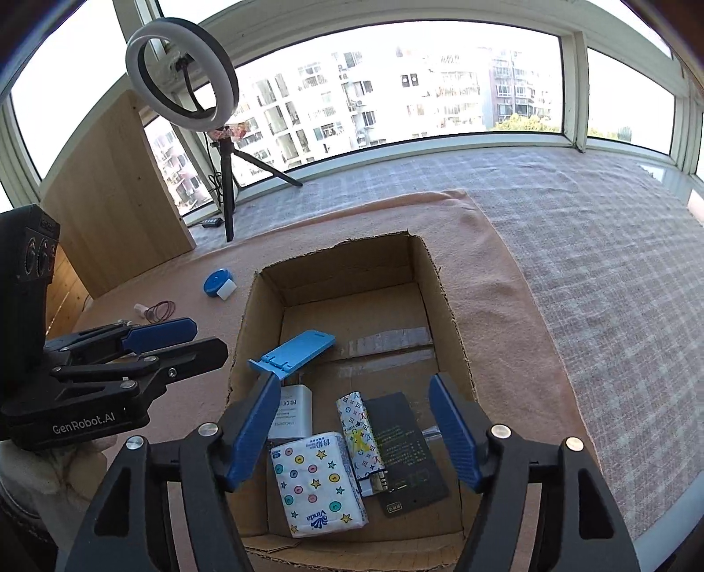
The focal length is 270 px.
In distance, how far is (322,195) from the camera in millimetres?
482

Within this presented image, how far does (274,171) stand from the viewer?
48.9 centimetres

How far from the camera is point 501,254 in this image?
276 millimetres

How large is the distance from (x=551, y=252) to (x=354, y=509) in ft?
1.11

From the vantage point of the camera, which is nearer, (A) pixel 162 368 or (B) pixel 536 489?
(A) pixel 162 368

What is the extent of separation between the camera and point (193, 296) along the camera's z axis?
392mm

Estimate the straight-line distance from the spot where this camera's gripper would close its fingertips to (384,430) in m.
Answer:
0.09

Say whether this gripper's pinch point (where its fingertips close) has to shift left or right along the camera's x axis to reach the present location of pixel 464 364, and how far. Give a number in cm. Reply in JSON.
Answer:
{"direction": "right", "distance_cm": 6.8}

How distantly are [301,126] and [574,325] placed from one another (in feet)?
1.97

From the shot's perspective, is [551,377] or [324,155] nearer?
[551,377]

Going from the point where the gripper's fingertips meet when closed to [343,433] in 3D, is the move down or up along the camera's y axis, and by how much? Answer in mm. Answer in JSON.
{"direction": "down", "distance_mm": 68}

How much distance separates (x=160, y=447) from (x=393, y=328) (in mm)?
218

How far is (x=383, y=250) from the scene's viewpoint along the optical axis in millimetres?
259

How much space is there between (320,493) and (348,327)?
6.29 inches

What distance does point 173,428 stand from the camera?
24.7 cm

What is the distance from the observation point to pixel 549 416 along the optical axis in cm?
16.6

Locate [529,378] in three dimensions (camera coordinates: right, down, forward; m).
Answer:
(0.151, 0.062, 0.192)

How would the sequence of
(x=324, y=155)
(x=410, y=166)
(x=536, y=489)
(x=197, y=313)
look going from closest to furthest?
(x=536, y=489), (x=197, y=313), (x=410, y=166), (x=324, y=155)

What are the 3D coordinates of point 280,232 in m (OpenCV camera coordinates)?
(-0.121, -0.122, 0.429)

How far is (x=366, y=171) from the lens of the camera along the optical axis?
19.83 inches

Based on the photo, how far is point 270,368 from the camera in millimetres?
221

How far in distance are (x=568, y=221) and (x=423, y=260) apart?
10.68 inches

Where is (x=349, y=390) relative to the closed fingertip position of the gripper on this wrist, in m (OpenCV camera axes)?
(-0.005, 0.037, 0.100)

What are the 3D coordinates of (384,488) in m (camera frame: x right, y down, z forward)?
(0.022, 0.128, 0.158)

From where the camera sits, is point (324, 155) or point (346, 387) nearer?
point (346, 387)

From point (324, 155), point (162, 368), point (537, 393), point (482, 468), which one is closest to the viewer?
point (482, 468)

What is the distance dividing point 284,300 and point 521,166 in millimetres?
496
